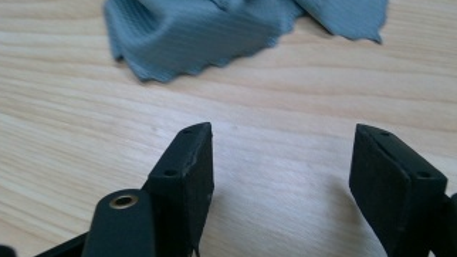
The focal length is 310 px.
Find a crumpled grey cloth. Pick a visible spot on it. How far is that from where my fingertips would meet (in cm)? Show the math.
Where the fingertips would meet: at (282, 155), depth ≈ 11.2 cm
Crumpled grey cloth: at (227, 16), depth ≈ 13.1 cm
Ahead = object depth - fingertip depth = 13.1 - 11.2 = 1.9 cm
Right of the fingertips ≈ -2.2 cm
Down from the fingertips ≈ -5.8 cm
Distance = sqrt(ahead^2 + right^2 + down^2) = sqrt(1.9^2 + (-2.2)^2 + (-5.8)^2) = 6.5 cm
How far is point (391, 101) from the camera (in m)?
0.133
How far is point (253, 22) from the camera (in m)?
0.139
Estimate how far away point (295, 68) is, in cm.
14.4
